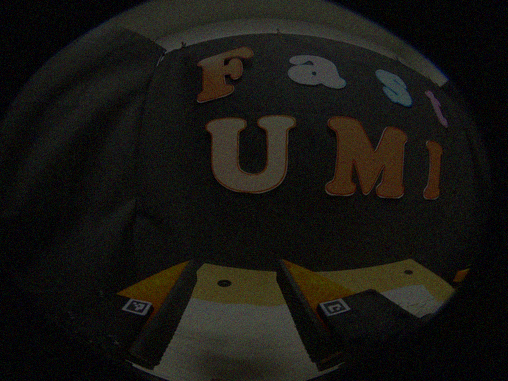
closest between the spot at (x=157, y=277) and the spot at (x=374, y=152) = spot at (x=157, y=277)
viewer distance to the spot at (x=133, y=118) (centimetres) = 56
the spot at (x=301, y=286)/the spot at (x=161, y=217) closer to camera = spot at (x=301, y=286)
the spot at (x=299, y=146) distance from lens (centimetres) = 61
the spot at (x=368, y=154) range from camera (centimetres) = 56
